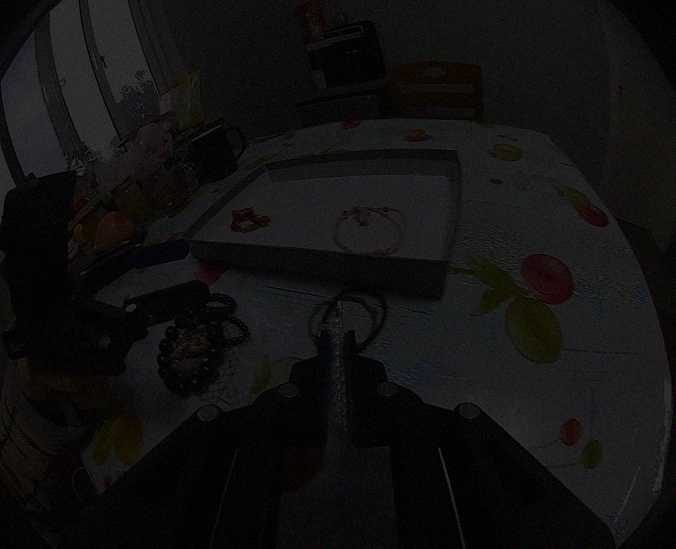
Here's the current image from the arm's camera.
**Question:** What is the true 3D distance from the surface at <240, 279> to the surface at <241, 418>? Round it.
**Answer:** ~19 centimeters.

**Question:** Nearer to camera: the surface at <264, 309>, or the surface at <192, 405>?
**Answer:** The surface at <192, 405>.

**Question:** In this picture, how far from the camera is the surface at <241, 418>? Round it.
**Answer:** ~7 centimeters.

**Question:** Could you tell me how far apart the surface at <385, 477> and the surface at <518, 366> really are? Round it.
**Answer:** ~10 centimeters.

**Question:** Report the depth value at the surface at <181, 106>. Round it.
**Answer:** ~82 centimeters.

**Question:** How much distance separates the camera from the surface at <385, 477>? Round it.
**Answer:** ~10 centimeters.

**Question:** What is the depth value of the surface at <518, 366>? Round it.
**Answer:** ~12 centimeters.

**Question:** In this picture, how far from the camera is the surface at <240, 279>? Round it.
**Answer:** ~25 centimeters.

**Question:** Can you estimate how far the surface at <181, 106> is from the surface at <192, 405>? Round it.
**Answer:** ~123 centimeters.

